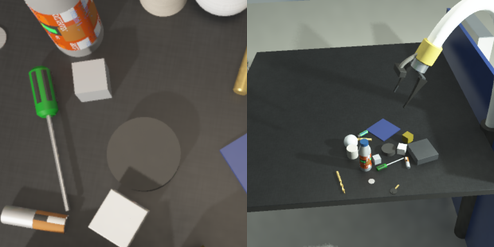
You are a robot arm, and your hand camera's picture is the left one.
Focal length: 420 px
* **depth difference (the block at (91, 79) farther than the bottle at (64, 12)):** 0.046 m.
* **the battery at (35, 219) ↔ the bottle at (64, 12) distance:** 0.157 m.
* **camera depth of the cap at (143, 154):** 0.324 m.
* **the spot at pixel (76, 221) z-depth:** 0.338 m.
